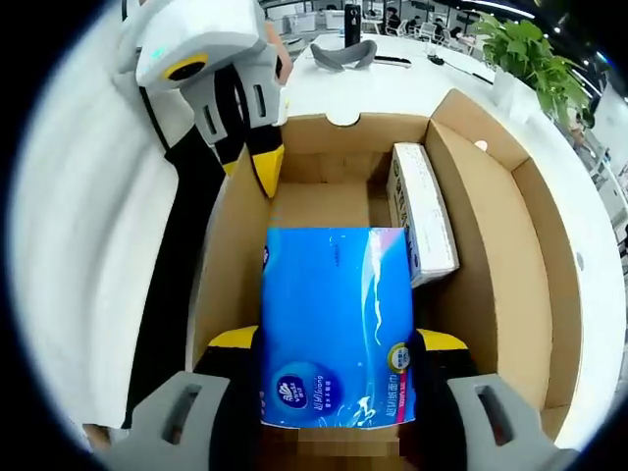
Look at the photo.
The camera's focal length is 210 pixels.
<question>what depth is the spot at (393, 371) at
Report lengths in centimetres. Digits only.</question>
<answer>8.7</answer>
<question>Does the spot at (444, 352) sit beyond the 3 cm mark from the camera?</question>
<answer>yes</answer>
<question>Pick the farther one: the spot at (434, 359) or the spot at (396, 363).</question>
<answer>spot at (396, 363)</answer>
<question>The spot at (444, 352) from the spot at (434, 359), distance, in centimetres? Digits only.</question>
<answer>0.7</answer>
